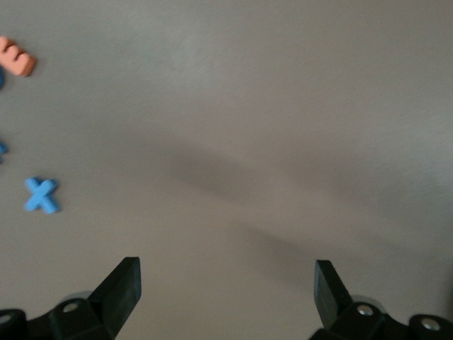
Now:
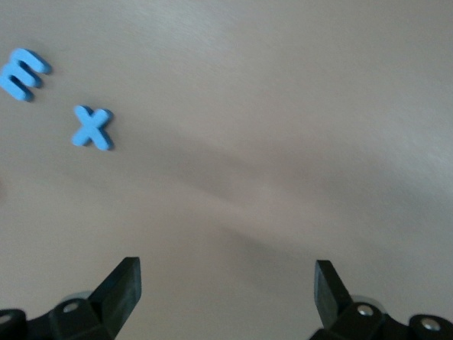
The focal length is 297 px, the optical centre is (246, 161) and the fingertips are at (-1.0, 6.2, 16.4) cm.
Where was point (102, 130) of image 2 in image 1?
[49, 197]
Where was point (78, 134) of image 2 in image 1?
[30, 201]
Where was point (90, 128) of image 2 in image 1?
[38, 196]
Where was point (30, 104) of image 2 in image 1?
out of view
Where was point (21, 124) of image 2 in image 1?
out of view
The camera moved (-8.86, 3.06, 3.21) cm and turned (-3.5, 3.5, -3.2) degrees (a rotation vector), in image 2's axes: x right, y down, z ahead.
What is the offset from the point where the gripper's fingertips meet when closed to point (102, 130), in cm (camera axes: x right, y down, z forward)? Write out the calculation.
In image 1: (49, 197)
Lens distortion: small
Without the rotation = (49, 197) rotated by (3.5, -3.5, 3.2) degrees = (21, 168)
Parallax in x = 21 - 102 = -81 px
Pixels from centre = 21 - 246 = -225 px
Depth = (focal length * move right - pixels from centre * move ahead) / parallax = (297 * (-8.86) - (-225) * 3.21) / (-81) = (-2631.42 - (-722.25)) / (-81) = -1909.17 / (-81) = 23.6 cm
Right of the camera ~ -11.6 cm
Down from the camera ~ -2.4 cm
From the fingertips = (right, down, depth) - fingertips = (-11.6, -2.4, 23.6) - (-1.0, 6.2, 16.4) = (-10.6, -8.6, 7.2) cm
Between the fingers? no
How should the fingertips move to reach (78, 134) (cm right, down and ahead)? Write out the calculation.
In image 1: (30, 201)
Lens distortion: small
Without the rotation = (30, 201) rotated by (3.5, -3.5, 3.2) degrees = (1, 171)
Parallax in x = 1 - 78 = -77 px
Pixels from centre = 1 - 246 = -245 px
Depth = (focal length * move right - pixels from centre * move ahead) / parallax = (297 * (-8.86) - (-245) * 3.21) / (-77) = (-2631.42 - (-786.45)) / (-77) = -1844.97 / (-77) = 24.0 cm
Right of the camera ~ -13.8 cm
Down from the camera ~ -2.2 cm
From the fingertips = (right, down, depth) - fingertips = (-13.8, -2.2, 24.0) - (-1.0, 6.2, 16.4) = (-12.8, -8.4, 7.6) cm
Between the fingers? no
